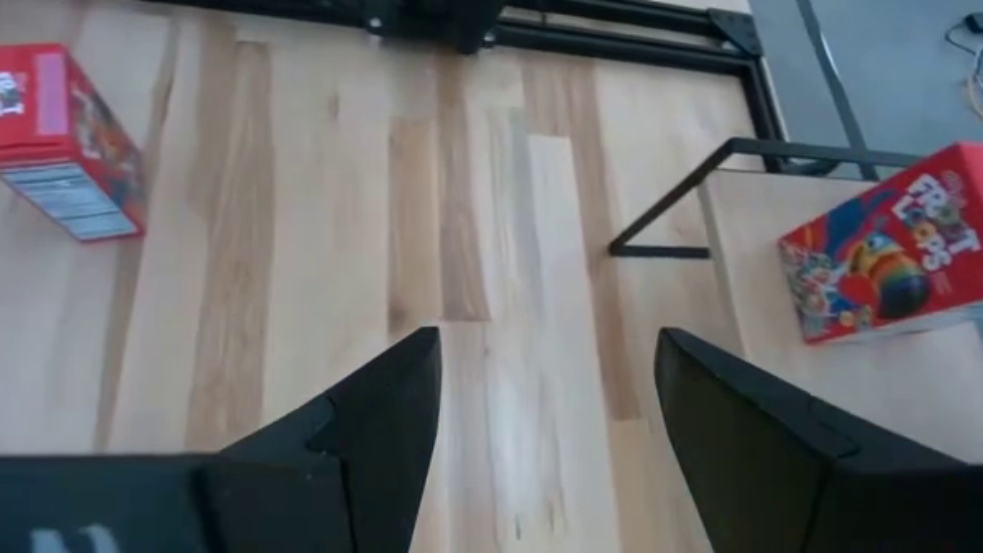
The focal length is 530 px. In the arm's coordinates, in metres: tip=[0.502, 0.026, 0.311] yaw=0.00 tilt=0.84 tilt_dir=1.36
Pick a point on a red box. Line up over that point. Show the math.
Red box: at (53, 143)
Going straight down, the gripper lands at: (414, 469)
Gap right in the picture: about -0.218 m
Gap up in the picture: about 0.148 m
Picture right, in the arm's axes = (cos(yaw), sin(yaw)) = (cos(0.00), sin(0.00)) = (1.000, 0.000)
Picture up, in the arm's axes = (-sin(yaw), cos(yaw)) = (0.000, 1.000)
Move = gap right * picture right + gap up * picture up = -0.218 * (1.000, 0.000) + 0.148 * (0.000, 1.000) = (-0.218, 0.148) m
Goal = tip + move = (0.502, 0.026) + (-0.218, 0.148) = (0.284, 0.174) m
Length of the move = sqrt((-0.218)^2 + 0.148^2) = 0.263 m
Lined up before moving (within 0.02 m)? 0.263 >= 0.02, so no
